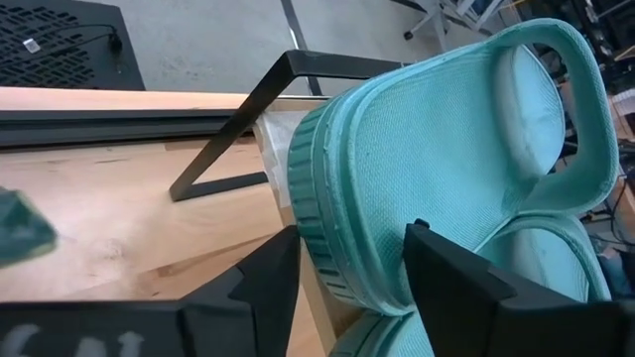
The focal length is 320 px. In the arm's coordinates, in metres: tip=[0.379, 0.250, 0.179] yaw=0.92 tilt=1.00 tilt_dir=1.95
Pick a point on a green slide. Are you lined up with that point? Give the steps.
Green slide: pixel (436, 170)
Going straight down, the gripper lands at: (350, 237)
Gap right in the image ≈ 0.042 m
Gap up in the image ≈ 0.034 m
Image right, in the arm's axes = (cos(yaw), sin(yaw)) = (cos(0.92), sin(0.92)) = (0.606, 0.796)
Image up, in the arm's axes = (-sin(yaw), cos(yaw)) = (-0.796, 0.606)
Move = gap right × image right + gap up × image up = 0.042 × (0.606, 0.796) + 0.034 × (-0.796, 0.606) = (-0.002, 0.054) m
Goal = tip + move = (0.379, 0.250) + (-0.002, 0.054) = (0.377, 0.304) m
Length of the move = √((-0.002)² + 0.054²) = 0.054 m
Lined up (within 0.02 m)? 0.054 ≥ 0.02, so no
